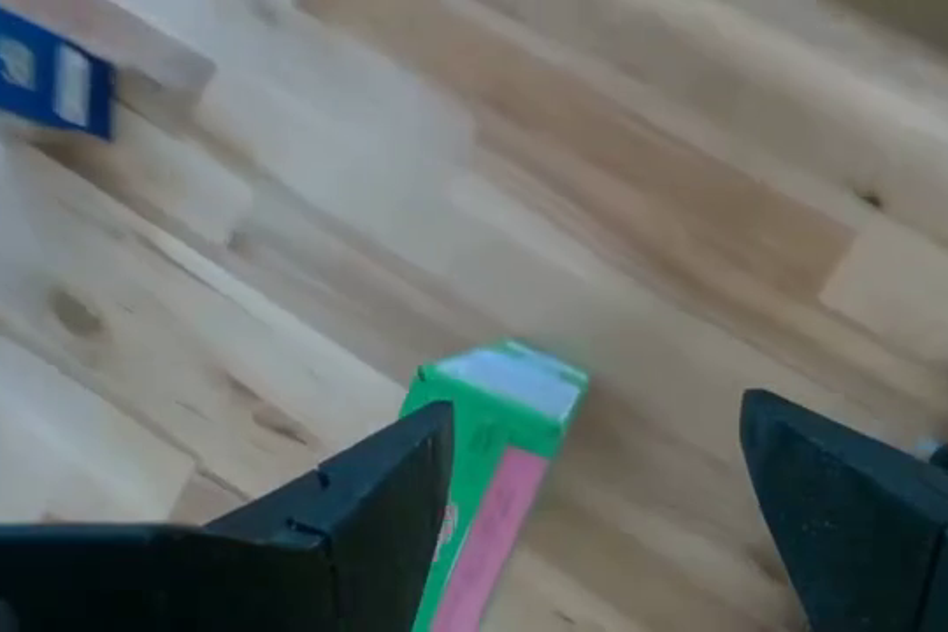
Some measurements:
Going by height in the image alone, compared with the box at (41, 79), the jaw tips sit lower.
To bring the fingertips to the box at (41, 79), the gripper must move 9.5 in left, 2.6 in up and 7.2 in forward.
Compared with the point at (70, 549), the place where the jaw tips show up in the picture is higher.
